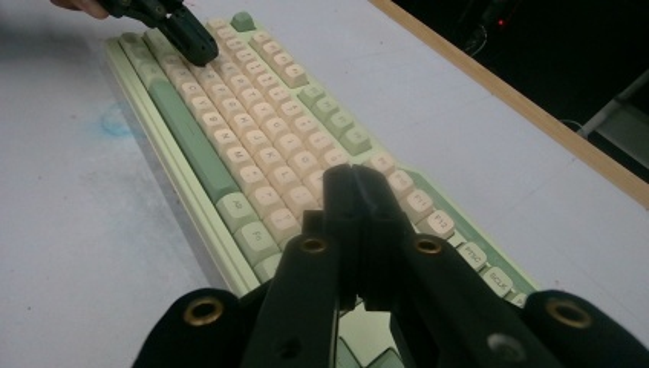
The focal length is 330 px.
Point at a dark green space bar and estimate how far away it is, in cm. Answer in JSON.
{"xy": [218, 181], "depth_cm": 20.3}
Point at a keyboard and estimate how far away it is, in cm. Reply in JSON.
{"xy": [248, 126], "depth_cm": 23.7}
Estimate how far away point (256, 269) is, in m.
0.178
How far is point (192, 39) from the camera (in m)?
0.246
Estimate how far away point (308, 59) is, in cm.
37.3
